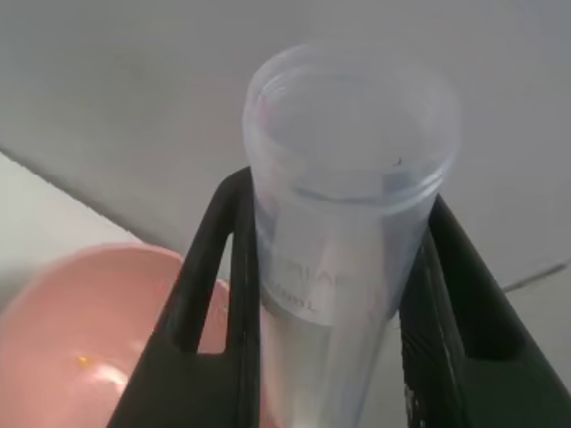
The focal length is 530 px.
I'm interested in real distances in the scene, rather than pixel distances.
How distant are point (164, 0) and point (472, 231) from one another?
0.22 m

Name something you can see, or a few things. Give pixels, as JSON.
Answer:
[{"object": "empty-looking test tube", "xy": [344, 255]}]

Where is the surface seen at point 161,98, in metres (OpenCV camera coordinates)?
(-0.064, -0.060, 0.274)

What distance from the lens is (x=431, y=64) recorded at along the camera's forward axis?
0.24m

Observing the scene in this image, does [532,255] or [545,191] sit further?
[532,255]

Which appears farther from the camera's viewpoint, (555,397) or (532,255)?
(532,255)

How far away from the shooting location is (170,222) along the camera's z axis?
34.5 cm

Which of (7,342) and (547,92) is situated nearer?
(7,342)

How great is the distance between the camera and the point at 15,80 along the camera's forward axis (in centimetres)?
27.5

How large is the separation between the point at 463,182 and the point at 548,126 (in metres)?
0.05

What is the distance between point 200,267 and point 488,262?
0.29 m

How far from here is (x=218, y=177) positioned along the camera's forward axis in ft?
1.01

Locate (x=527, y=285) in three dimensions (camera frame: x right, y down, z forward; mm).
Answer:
(162, 47, 355)

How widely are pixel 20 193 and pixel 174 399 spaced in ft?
0.91

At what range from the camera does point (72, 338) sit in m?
0.26

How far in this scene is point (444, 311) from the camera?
3.46 inches

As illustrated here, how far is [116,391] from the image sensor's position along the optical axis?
0.28 meters

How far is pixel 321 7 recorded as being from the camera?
0.758ft
